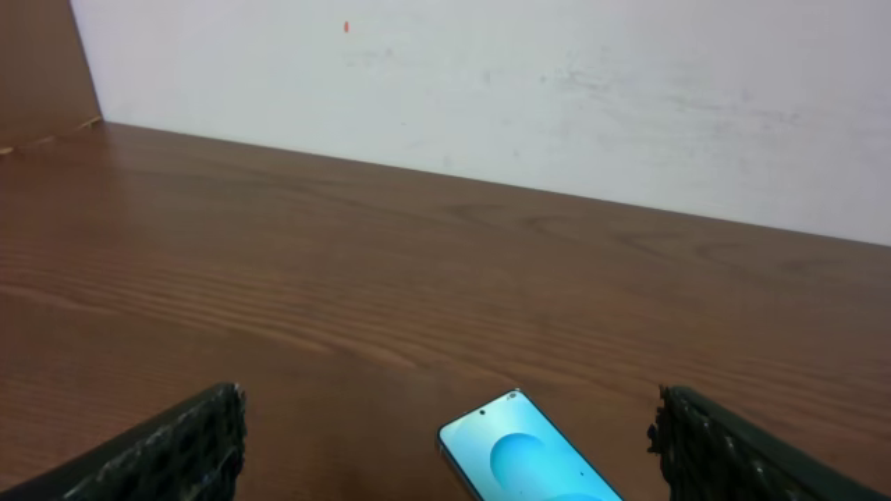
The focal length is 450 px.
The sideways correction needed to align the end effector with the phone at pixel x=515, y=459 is 4cm right.
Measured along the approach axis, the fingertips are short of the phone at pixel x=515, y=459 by 11cm.
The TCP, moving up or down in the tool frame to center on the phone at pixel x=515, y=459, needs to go 15cm down.
